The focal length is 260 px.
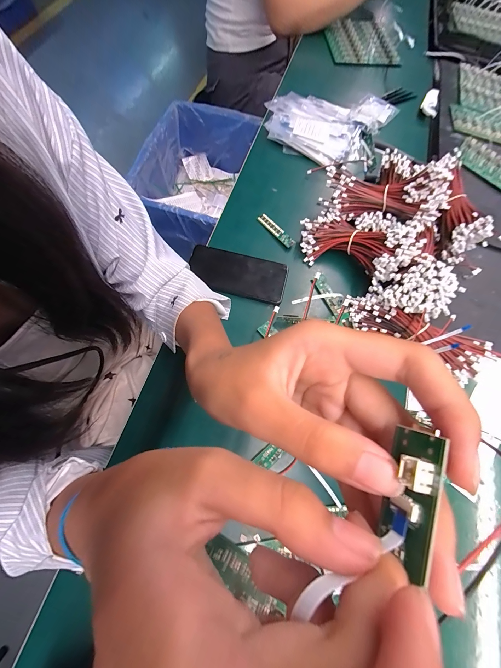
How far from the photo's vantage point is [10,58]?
0.548ft

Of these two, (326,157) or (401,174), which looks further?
(326,157)

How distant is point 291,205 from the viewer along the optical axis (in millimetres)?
459

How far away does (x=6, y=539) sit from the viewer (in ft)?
0.672

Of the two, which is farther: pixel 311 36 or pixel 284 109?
pixel 311 36

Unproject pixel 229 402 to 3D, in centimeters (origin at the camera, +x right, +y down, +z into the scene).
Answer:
(-0.9, 2.9, 11.2)

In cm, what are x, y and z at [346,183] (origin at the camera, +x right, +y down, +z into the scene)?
(15.0, -23.4, 40.6)

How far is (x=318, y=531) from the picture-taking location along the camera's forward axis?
0.240 ft

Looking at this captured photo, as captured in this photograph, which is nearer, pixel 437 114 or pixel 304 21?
pixel 437 114

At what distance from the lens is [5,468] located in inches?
8.66

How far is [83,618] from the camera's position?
0.933 ft

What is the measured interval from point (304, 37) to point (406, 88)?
271mm

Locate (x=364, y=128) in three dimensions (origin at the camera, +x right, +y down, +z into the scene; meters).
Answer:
(0.223, -0.401, 0.511)

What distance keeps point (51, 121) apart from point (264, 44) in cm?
82.6

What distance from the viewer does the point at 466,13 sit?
66.8 cm

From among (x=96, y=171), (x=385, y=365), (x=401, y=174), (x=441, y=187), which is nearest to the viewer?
(x=385, y=365)

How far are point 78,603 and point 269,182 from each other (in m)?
0.659

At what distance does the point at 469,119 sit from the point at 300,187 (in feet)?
1.248

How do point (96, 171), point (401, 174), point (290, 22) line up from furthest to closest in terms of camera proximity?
point (290, 22)
point (401, 174)
point (96, 171)

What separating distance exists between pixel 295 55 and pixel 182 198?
444 mm

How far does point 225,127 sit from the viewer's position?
769 mm

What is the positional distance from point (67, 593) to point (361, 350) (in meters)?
0.433

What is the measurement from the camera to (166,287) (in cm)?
28.9
